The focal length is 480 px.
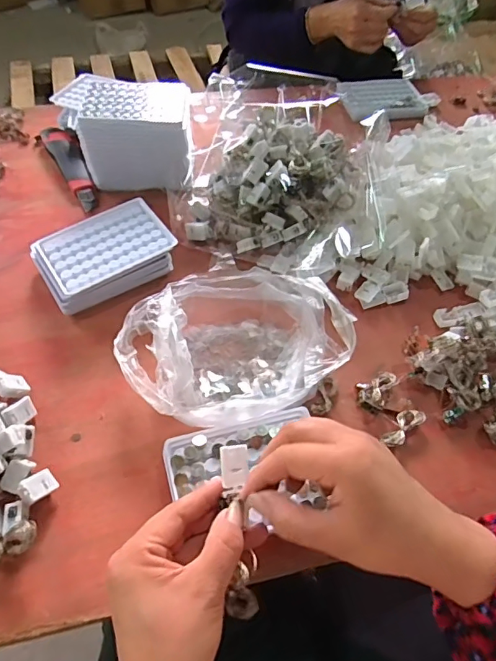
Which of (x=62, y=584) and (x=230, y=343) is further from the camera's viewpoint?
(x=230, y=343)

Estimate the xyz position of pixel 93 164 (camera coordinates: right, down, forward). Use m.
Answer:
(-0.195, -0.209, 0.604)

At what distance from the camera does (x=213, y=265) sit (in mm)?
488

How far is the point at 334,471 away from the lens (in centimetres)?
28.2

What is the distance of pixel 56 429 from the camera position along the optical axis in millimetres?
434

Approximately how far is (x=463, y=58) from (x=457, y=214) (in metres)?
1.21

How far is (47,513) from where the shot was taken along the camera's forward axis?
0.39 m

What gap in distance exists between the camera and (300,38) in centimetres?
90.4

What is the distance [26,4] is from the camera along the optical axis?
215.1 centimetres

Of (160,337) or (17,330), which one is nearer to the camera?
(160,337)

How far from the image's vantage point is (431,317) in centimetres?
53.4

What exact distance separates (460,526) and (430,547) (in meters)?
0.03

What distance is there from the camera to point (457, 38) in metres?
1.49

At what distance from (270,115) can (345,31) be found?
398 millimetres

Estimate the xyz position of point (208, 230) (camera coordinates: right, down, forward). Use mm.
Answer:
(-48, -120, 578)

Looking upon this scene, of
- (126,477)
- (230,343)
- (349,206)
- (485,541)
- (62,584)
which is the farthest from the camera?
(349,206)

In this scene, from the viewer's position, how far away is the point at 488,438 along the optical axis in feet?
1.46

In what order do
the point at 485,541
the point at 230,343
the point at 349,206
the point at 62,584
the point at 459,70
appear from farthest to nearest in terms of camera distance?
the point at 459,70 → the point at 349,206 → the point at 230,343 → the point at 62,584 → the point at 485,541

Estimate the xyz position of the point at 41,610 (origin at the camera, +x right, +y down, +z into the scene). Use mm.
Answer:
(-151, 204, 351)

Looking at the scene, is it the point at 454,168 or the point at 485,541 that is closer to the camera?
the point at 485,541

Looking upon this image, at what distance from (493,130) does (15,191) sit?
0.67 meters

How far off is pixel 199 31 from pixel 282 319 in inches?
87.38

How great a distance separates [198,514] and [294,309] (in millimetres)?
240
